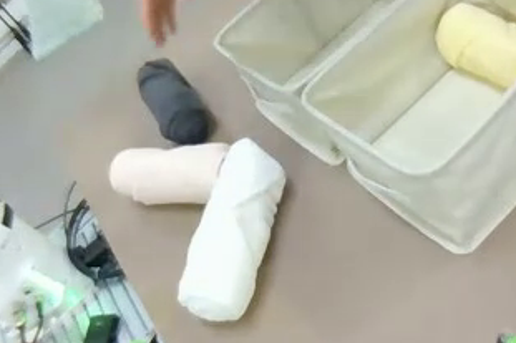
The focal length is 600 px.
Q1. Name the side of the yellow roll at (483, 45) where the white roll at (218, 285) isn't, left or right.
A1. right

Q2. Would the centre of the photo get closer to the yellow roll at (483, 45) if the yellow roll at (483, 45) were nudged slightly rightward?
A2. no

